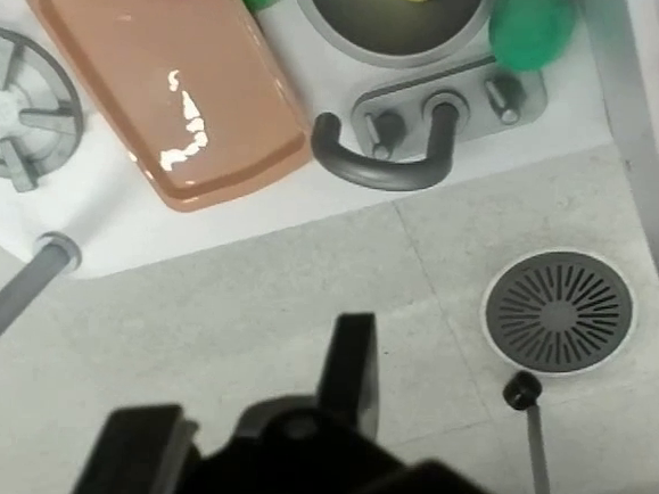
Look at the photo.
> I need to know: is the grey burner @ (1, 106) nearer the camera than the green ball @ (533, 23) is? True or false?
false
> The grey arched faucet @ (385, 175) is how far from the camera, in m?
0.531 m
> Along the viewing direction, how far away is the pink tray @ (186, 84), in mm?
694 mm
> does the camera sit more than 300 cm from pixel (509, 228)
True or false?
false
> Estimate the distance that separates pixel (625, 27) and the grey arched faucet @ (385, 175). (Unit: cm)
26.0 cm
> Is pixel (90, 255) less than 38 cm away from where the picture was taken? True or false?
false
